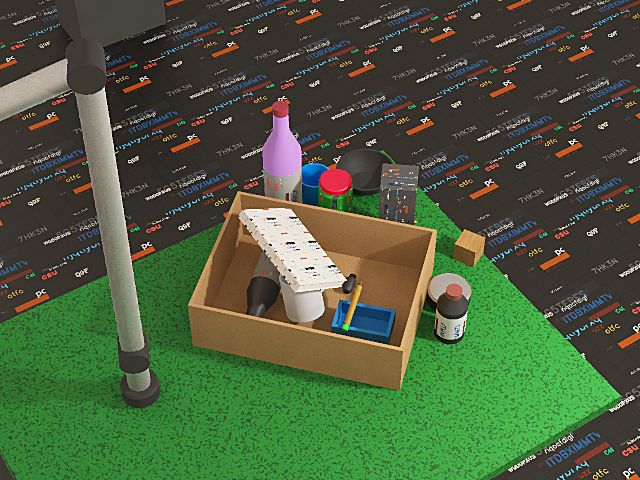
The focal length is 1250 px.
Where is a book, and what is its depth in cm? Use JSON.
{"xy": [292, 249], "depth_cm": 231.5}
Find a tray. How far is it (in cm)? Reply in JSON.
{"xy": [365, 322], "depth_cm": 239.0}
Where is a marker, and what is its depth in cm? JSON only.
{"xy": [352, 306], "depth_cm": 235.2}
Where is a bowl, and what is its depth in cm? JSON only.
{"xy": [364, 169], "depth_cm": 266.6}
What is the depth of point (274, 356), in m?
2.317
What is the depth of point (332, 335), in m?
2.226
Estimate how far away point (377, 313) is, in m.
2.382
